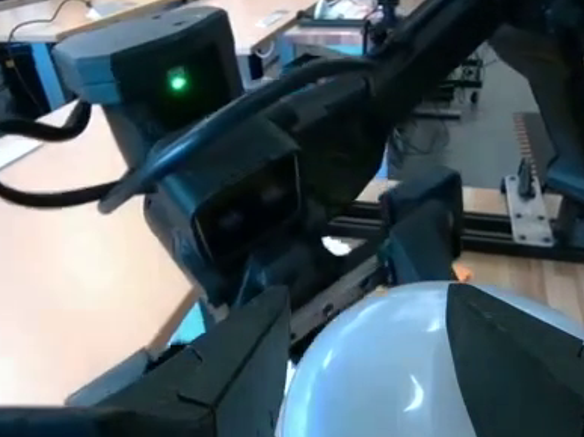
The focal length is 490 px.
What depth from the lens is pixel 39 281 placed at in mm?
598

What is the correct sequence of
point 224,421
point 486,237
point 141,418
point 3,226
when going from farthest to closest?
point 3,226, point 486,237, point 224,421, point 141,418

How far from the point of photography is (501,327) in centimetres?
7.8

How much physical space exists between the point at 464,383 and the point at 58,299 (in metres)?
0.57

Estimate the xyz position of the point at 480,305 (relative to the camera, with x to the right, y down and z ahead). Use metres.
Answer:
(0.035, 0.016, 0.089)

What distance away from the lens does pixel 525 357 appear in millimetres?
70

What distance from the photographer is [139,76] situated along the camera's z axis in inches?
8.28

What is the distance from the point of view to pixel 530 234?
1.817 ft

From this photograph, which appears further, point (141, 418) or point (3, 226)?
point (3, 226)

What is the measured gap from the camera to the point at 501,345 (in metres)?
0.08

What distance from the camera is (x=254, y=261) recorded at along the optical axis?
21.0 centimetres

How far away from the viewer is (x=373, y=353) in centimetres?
11.8

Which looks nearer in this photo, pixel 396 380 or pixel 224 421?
pixel 224 421

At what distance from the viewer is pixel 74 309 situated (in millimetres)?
556

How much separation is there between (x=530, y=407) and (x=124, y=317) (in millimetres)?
522

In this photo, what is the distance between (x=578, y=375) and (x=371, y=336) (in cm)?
6.2

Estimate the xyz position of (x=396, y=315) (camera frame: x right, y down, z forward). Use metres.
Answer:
(0.026, 0.025, 0.122)

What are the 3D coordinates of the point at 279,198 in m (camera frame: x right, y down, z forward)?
(-0.005, -0.008, 0.205)

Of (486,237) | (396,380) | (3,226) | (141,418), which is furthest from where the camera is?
(3,226)

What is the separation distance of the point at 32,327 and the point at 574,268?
0.59 m

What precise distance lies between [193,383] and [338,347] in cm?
6.2

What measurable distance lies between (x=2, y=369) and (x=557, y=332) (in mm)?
550

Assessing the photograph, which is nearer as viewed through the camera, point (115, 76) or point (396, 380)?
point (396, 380)
